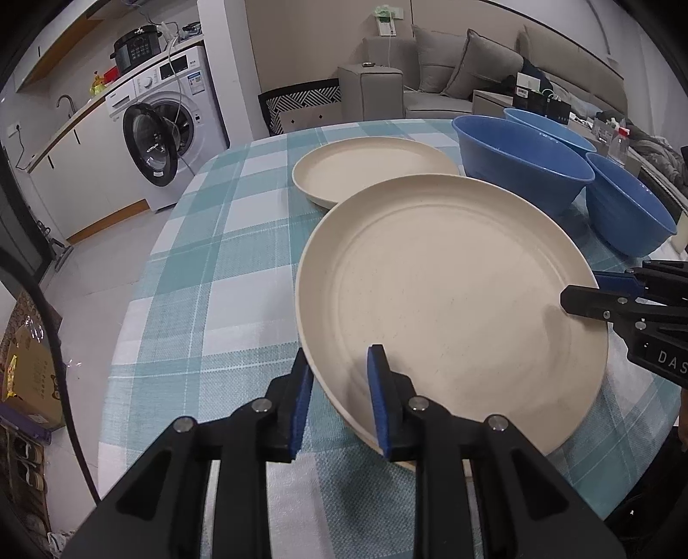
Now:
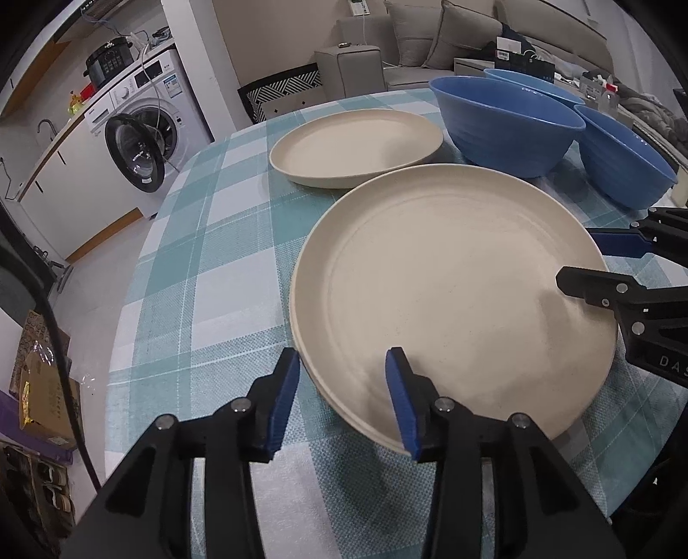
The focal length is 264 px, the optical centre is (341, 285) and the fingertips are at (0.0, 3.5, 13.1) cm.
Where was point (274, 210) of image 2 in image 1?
[292, 228]
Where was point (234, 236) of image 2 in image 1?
[251, 248]
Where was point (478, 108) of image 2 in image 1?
[495, 154]
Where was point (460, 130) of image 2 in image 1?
[476, 171]
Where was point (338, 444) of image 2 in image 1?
[343, 455]
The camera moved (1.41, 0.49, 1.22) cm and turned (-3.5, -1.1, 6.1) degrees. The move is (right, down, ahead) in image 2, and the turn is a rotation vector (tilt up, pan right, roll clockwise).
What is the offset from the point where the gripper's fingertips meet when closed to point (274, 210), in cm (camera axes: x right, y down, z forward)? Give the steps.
Match in image 1: (292, 228)
Lens distortion: too large to triangulate
Estimated depth ≈ 24.6 cm
Right of the camera ≈ -6.7 cm
Down from the camera ≈ -7.4 cm
From the fingertips = (right, down, depth) - fingertips = (-6.7, -7.4, 24.6) - (0.0, 3.5, 13.1) = (-6.7, -10.9, 11.5) cm
Between the fingers? no
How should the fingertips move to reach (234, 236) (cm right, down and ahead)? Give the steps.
Match in image 1: (251, 248)
Lens distortion: too large to triangulate
Estimated depth ≈ 23.5 cm
Right of the camera ≈ -10.3 cm
Down from the camera ≈ -4.7 cm
From the fingertips = (right, down, depth) - fingertips = (-10.3, -4.7, 23.5) - (0.0, 3.5, 13.1) = (-10.3, -8.2, 10.4) cm
Between the fingers? no
